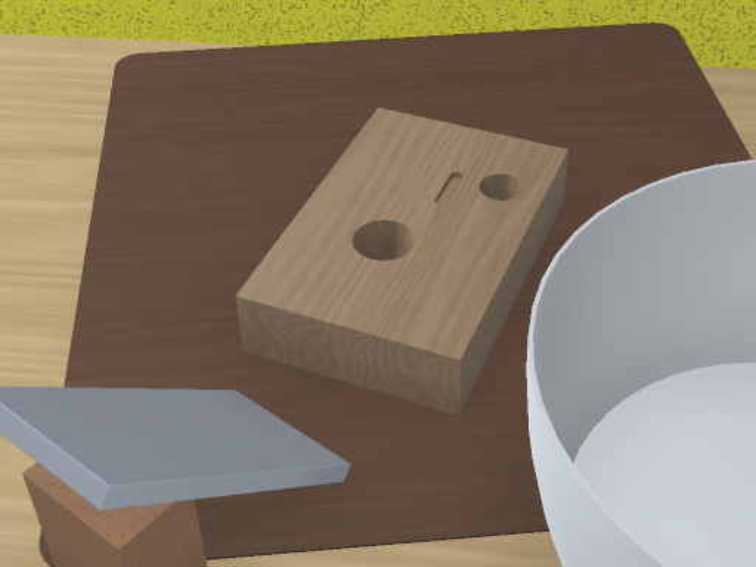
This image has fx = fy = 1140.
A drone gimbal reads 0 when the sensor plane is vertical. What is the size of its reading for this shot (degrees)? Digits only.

42

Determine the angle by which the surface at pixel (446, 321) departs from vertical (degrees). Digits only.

90

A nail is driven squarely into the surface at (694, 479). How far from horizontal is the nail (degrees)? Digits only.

90

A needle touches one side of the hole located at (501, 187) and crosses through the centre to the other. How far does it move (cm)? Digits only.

2.0

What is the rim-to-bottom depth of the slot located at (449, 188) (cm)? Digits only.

0.3

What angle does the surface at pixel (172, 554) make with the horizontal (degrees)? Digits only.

90

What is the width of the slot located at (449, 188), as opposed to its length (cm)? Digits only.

0.6

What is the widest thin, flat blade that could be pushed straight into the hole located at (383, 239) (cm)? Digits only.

2.7

